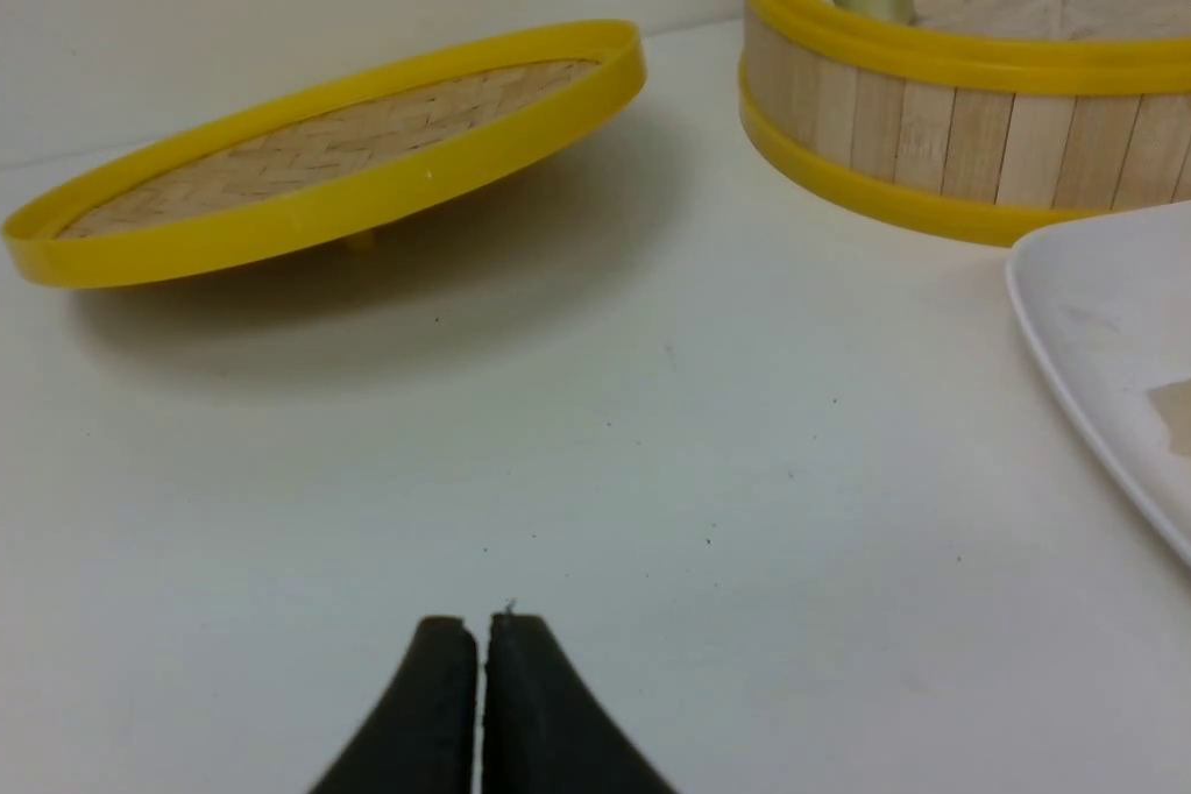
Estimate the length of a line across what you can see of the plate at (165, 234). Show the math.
Actual size: about 22.3 cm
Edge pixels: (16, 267), (642, 58)
Apparent size = sqrt((642 - 16)^2 + (267 - 58)^2) = 660 px
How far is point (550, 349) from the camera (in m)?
0.375
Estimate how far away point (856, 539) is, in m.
0.290
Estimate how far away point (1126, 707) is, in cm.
24.2
